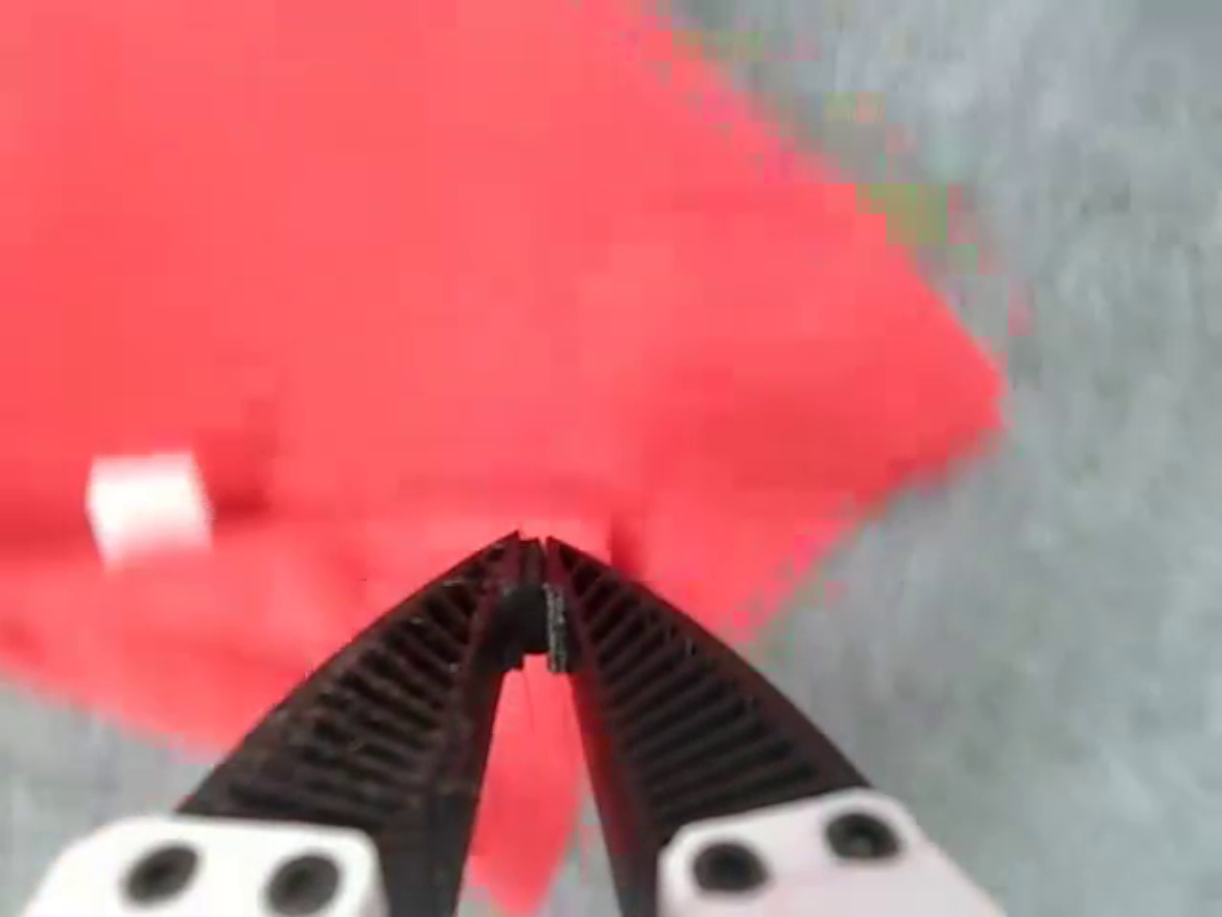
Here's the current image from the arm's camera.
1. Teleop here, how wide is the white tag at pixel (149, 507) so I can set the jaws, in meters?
0.023 meters
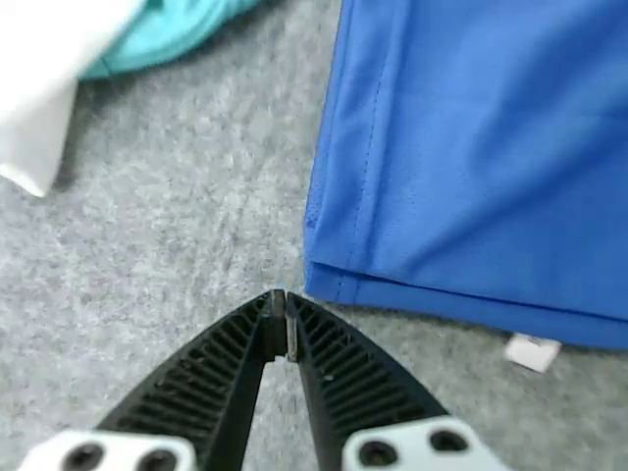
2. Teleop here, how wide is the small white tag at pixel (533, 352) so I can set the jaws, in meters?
0.010 meters
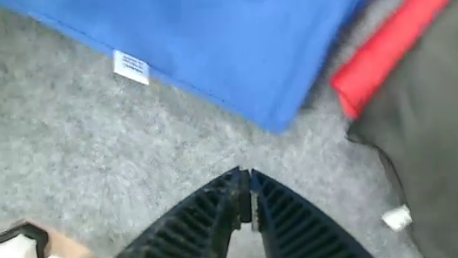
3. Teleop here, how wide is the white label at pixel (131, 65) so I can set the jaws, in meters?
0.011 meters
